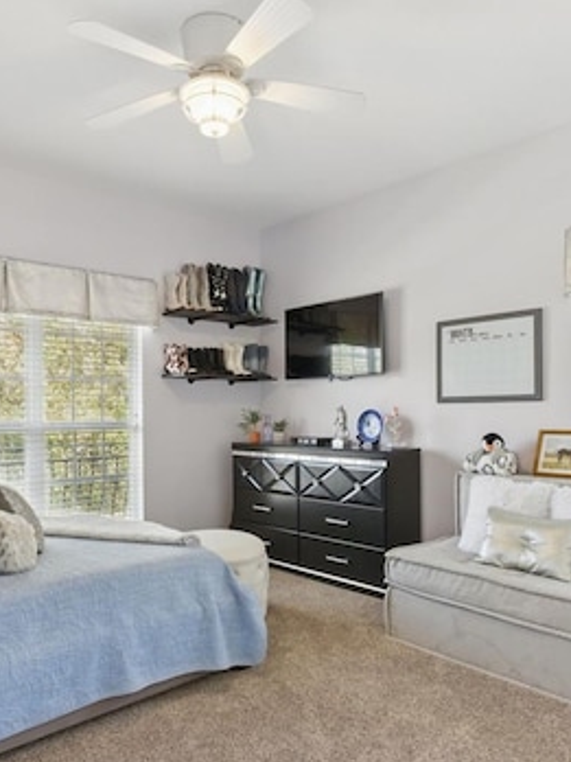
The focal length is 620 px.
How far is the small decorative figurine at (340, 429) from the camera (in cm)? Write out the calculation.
Endpoints: (341, 405), (340, 448)
Physical size ≈ 32.5 cm
Size in pixels = √((341 - 340)² + (448 - 405)²) = 43 px
Distance from the camera = focal length · physical size / size in pixels = 620 · 32.5 / 43 = 468.6 cm
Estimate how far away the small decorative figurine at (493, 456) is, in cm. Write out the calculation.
Endpoints: (462, 464), (518, 464)
Physical size ≈ 32.0 cm
Size in pixels = 518 - 462 = 56 px
Distance from the camera = focal length · physical size / size in pixels = 620 · 32.0 / 56 = 354.3 cm
